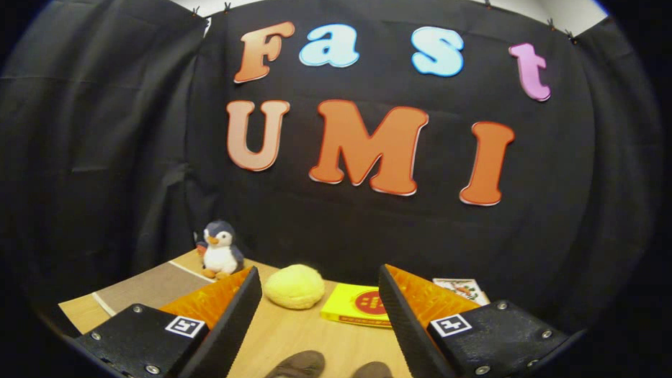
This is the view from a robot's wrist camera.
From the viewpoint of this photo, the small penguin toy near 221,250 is 27 inches away.
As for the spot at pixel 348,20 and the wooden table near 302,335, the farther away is the spot at pixel 348,20.
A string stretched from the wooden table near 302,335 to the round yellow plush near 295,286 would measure 6 inches.
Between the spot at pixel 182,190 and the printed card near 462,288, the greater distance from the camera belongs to the spot at pixel 182,190.
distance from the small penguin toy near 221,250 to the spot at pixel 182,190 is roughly 23 inches
